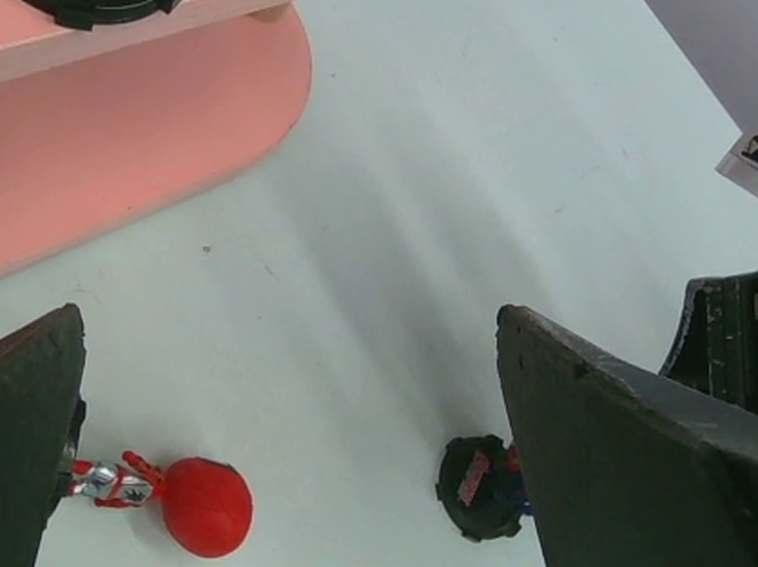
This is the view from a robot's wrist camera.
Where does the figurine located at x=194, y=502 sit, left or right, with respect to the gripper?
Should be left.

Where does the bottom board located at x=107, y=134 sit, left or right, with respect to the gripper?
Should be left.

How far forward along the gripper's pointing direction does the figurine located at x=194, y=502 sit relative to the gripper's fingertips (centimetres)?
Roughly 2.3 centimetres ahead of the tips.

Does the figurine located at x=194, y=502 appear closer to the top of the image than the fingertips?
No.

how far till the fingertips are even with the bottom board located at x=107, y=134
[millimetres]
Close to 185 millimetres.

